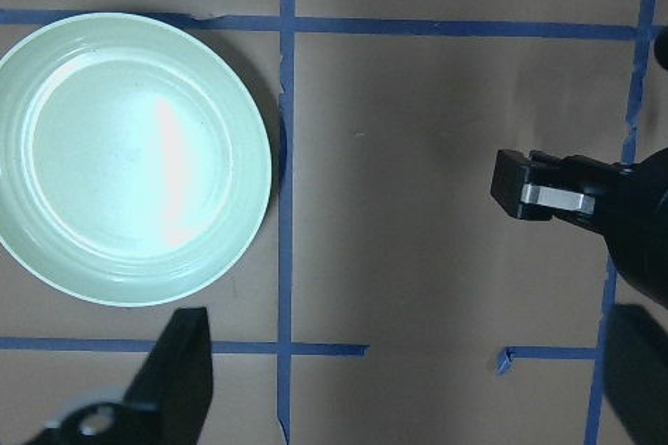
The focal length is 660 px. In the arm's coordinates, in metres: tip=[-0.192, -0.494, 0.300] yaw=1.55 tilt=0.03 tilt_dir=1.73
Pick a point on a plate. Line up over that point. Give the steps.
Plate: at (52, 155)
Spot straight below the gripper: (372, 136)
Offset right in the picture ≈ -0.215 m
Offset up in the picture ≈ -0.009 m
Picture right, in the arm's axes = (cos(yaw), sin(yaw)) = (cos(1.55), sin(1.55)) = (0.021, 1.000)
Picture up, in the arm's axes = (-sin(yaw), cos(yaw)) = (-1.000, 0.021)
Move = offset right · picture right + offset up · picture up = -0.215 · (0.021, 1.000) + (-0.009) · (-1.000, 0.021) = (0.004, -0.215) m
New position = tip + move = (-0.192, -0.494) + (0.004, -0.215) = (-0.188, -0.709) m
Distance to move = √(0.004² + (-0.215)²) = 0.215 m
Lined up already (within 0.02 m)? 0.215 ≥ 0.02, so no
